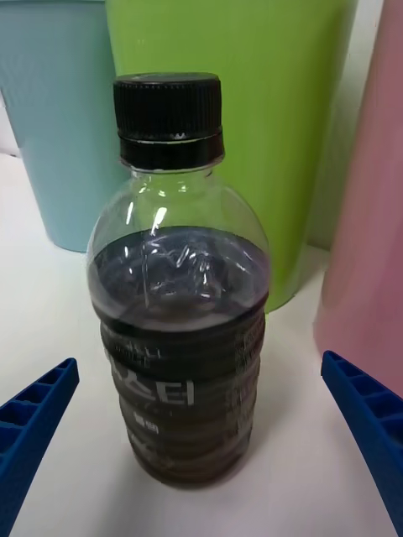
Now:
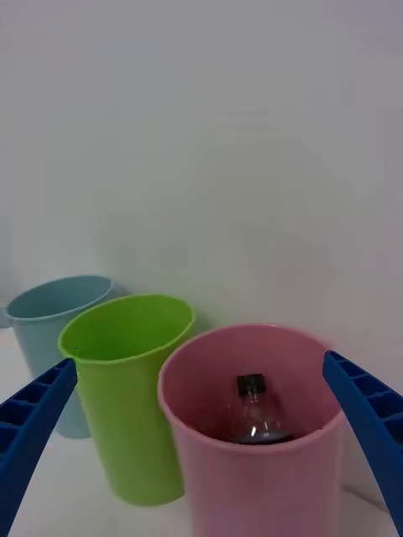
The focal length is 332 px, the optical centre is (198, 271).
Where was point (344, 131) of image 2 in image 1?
out of view
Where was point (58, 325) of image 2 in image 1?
[72, 17]
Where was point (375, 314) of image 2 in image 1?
out of view
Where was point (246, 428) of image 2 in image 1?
out of view
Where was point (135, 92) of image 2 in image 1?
out of view
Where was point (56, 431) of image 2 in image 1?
[57, 247]
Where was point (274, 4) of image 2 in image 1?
out of view
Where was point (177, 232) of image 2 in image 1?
out of view
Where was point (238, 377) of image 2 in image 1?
out of view
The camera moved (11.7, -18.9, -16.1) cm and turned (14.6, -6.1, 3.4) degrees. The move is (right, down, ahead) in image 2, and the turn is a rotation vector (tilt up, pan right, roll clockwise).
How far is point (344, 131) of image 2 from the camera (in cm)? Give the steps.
Same point in image 1: out of view, so can't triangulate
Estimated depth: about 27.8 cm
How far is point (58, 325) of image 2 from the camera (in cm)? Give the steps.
Same point in image 1: (72, 17)
Lens distortion: too large to triangulate
Estimated depth: about 44.8 cm
